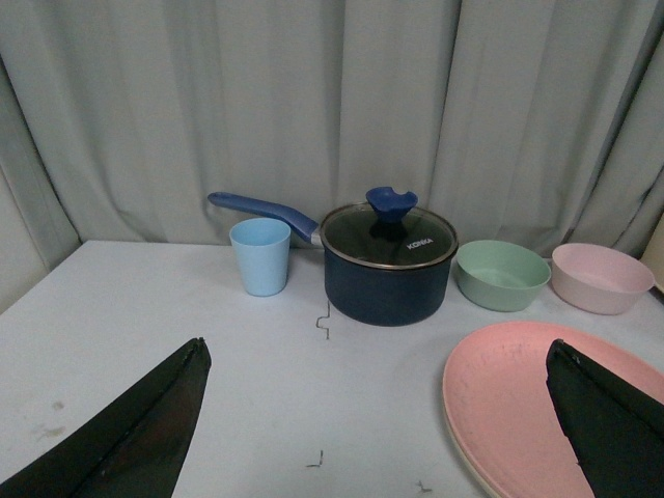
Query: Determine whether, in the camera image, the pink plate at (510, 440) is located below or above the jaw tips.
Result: Below
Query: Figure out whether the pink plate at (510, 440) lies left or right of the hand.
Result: Right
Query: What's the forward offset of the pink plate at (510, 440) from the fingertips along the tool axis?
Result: About 15.2 cm
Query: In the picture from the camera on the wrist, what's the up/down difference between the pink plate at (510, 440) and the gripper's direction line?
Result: 25.0 cm down
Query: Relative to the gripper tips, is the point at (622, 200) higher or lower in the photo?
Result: Higher
